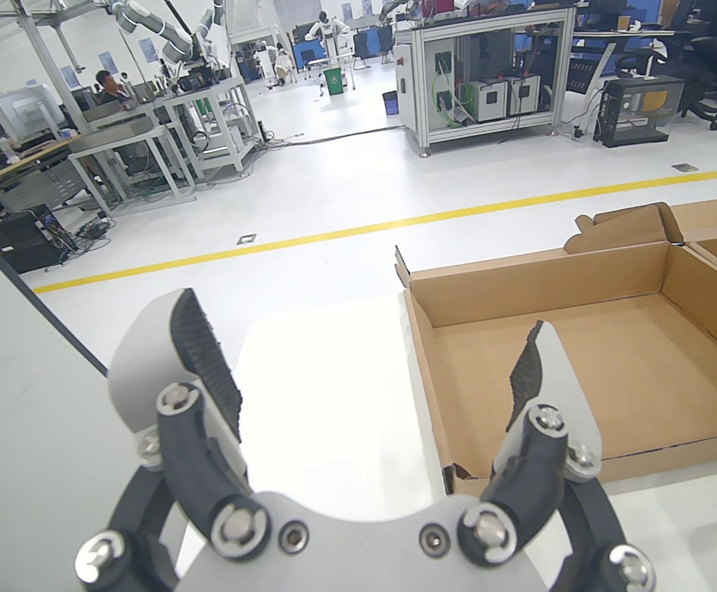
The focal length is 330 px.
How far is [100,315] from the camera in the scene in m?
1.905

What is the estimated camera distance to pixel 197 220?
8.953 ft

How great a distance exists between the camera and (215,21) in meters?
3.548

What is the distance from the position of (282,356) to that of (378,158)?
299.9cm

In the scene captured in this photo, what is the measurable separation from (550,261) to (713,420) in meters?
0.212

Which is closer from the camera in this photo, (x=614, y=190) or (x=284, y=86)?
(x=614, y=190)

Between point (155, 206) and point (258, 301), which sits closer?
point (258, 301)

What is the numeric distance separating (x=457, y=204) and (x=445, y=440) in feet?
6.961

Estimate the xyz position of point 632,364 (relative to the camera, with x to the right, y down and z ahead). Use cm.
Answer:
(28.0, 6.9, 32.2)

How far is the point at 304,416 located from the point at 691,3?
4.315 meters

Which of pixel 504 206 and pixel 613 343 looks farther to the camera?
pixel 504 206

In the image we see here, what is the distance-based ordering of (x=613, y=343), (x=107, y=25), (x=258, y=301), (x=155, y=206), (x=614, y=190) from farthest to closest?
(x=107, y=25) → (x=155, y=206) → (x=614, y=190) → (x=258, y=301) → (x=613, y=343)

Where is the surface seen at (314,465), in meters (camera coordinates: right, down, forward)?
(-0.043, 0.163, 0.313)

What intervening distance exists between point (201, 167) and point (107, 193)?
3.731 ft

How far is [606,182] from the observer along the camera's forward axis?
80.49 inches

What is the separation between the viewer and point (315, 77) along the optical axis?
669.7cm

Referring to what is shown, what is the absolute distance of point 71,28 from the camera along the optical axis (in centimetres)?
498.9

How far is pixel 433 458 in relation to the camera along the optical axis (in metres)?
0.300

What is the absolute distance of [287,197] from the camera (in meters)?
2.754

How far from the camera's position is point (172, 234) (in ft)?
8.535

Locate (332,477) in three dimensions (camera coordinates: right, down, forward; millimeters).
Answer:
(-25, 169, 301)

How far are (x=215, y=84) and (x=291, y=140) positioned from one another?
104.0cm

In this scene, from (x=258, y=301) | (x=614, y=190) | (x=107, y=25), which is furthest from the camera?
(x=107, y=25)
